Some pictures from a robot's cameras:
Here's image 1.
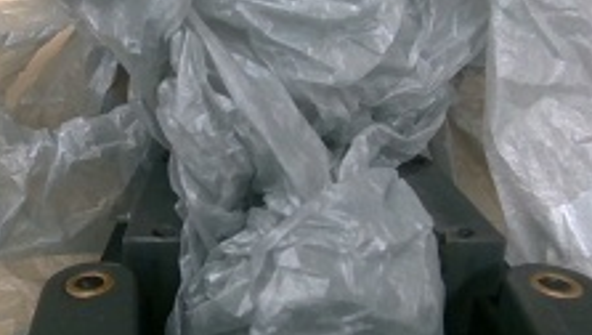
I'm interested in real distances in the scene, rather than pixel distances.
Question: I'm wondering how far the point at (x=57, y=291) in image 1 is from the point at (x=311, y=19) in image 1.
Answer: 5.1cm

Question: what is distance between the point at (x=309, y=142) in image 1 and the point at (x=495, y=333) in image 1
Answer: 3.4cm

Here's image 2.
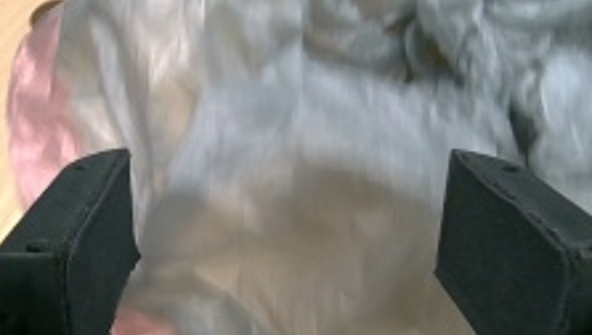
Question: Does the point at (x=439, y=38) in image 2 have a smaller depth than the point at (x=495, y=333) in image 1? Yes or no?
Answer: no

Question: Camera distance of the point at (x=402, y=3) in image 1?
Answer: 8.9cm

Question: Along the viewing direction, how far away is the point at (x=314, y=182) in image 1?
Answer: 8.0cm

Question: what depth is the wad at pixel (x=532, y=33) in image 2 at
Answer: 20.0cm

